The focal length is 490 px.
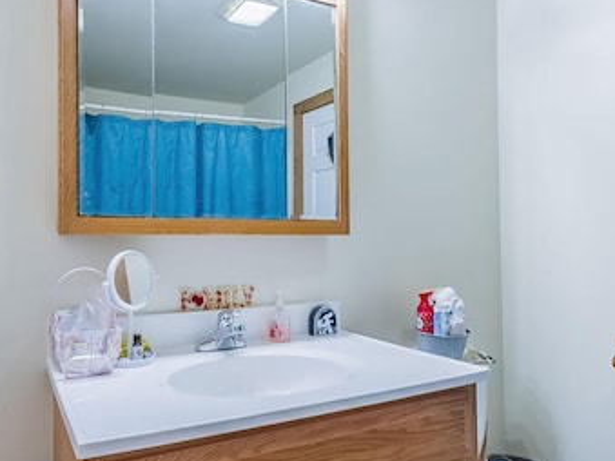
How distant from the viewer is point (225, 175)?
150 cm

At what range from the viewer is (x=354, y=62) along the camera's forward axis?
6.04ft

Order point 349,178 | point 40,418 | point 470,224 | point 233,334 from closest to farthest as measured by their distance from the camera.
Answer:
point 40,418
point 233,334
point 349,178
point 470,224

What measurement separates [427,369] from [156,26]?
120 centimetres

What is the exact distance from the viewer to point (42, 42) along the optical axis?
1235 mm

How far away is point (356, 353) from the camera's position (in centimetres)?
147

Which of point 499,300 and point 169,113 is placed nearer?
point 169,113

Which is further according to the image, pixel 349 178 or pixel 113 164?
pixel 349 178

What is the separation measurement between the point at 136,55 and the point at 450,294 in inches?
50.9

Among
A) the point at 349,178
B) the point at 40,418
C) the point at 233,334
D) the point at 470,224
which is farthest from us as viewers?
the point at 470,224

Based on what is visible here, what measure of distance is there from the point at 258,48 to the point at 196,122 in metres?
0.35

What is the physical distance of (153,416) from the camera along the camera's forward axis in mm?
878

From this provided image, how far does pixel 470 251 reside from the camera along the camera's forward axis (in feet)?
7.06

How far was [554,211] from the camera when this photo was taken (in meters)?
2.09

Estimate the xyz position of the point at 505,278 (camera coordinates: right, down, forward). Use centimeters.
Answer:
(80, 20, 224)

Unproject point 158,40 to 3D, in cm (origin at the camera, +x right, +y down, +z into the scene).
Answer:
(-45, -56, 139)

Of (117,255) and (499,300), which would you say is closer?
(117,255)

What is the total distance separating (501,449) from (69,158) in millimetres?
2048

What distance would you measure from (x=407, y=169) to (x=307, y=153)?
474 millimetres

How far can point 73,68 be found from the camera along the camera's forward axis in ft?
4.04

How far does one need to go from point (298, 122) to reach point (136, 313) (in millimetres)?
814

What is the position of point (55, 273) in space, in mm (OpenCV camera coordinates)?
(-692, 117, 1236)

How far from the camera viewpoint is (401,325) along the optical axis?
1.93m
